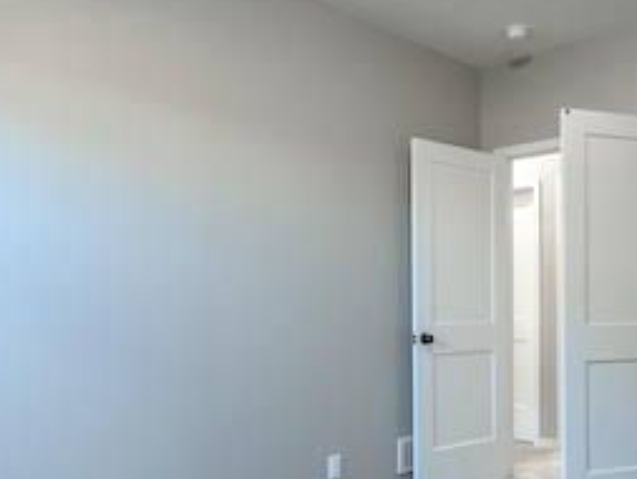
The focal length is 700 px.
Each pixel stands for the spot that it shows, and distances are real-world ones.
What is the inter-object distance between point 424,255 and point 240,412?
4.28ft

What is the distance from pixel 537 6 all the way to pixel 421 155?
3.14ft

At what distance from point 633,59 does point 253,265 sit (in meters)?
2.33

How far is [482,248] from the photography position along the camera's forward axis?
4095mm

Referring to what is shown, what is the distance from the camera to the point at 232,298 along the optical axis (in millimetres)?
3261

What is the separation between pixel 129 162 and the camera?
9.95 ft

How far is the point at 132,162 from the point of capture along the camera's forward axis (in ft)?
9.97

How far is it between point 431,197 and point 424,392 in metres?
1.08

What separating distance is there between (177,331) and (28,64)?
1.11 metres

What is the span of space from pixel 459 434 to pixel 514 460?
1059 millimetres

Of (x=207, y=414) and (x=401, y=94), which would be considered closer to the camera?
(x=207, y=414)

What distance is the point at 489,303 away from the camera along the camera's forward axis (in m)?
4.09

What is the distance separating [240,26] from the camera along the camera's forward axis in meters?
3.42

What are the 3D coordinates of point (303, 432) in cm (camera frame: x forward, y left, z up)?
(343, 6, -95)

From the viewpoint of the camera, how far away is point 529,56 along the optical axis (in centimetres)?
424

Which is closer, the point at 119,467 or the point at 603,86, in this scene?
the point at 119,467

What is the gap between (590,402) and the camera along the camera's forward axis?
3.16m

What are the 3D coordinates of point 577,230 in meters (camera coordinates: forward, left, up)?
(3.22, -1.24, 0.04)

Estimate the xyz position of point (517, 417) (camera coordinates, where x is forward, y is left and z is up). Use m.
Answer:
(5.41, -1.62, -1.44)

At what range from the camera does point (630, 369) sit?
10.6 ft
